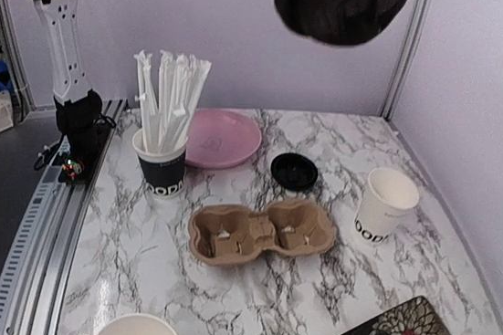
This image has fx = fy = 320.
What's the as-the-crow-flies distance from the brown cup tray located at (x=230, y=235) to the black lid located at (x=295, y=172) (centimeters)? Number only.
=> 19.2
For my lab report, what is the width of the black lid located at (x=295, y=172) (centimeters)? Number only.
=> 8.9
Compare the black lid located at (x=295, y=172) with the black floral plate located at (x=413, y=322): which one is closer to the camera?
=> black floral plate
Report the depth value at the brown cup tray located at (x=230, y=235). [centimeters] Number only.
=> 49.1
